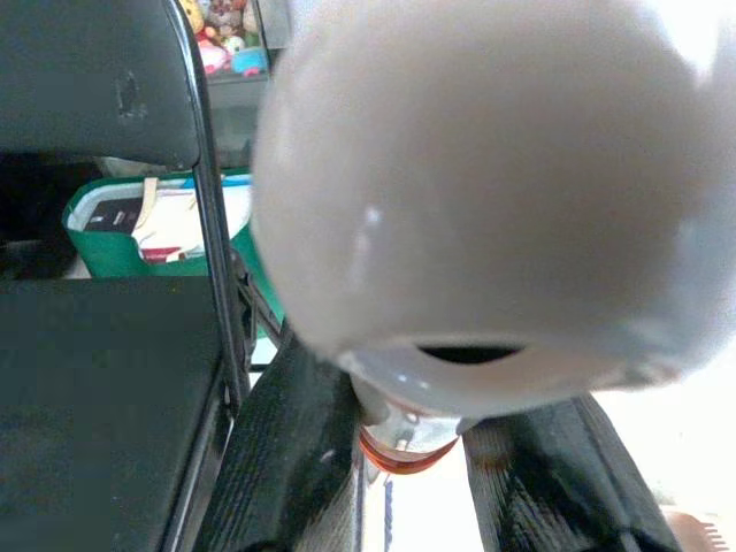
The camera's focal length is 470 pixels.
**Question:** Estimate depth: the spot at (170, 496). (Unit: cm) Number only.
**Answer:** 36.7

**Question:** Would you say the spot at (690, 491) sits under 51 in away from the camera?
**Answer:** yes

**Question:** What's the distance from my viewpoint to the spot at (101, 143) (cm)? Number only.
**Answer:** 37.3

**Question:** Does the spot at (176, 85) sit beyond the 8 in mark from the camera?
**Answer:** yes

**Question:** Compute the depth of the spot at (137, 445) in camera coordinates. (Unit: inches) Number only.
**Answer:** 15.6

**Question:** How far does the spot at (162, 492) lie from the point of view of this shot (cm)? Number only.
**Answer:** 36.9

